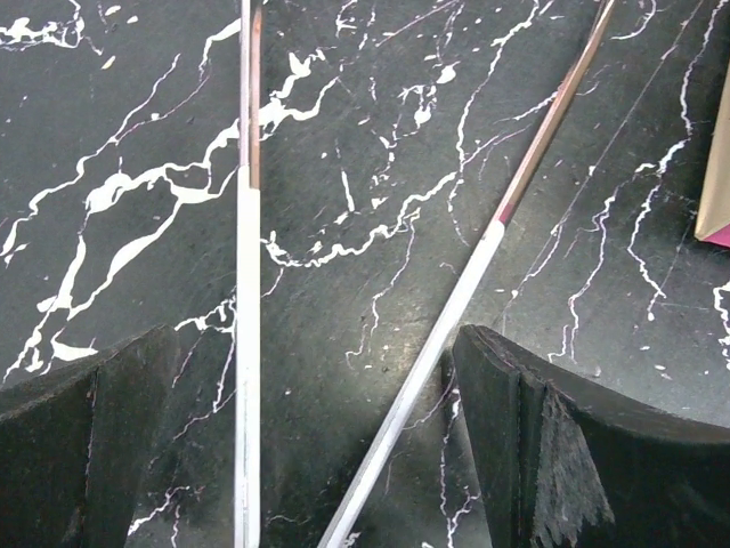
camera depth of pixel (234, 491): 16 centimeters
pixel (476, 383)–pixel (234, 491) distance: 9 centimeters
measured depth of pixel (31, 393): 9 centimeters
